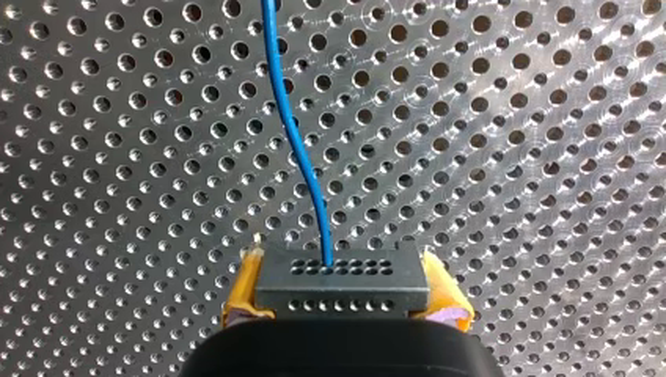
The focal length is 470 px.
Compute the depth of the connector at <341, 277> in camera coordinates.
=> 4.3 inches.
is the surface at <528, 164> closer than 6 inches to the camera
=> Nope.
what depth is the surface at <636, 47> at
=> 9.3 inches.
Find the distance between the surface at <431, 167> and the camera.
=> 10.5 inches.
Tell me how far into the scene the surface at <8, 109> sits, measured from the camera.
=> 10.2 inches.
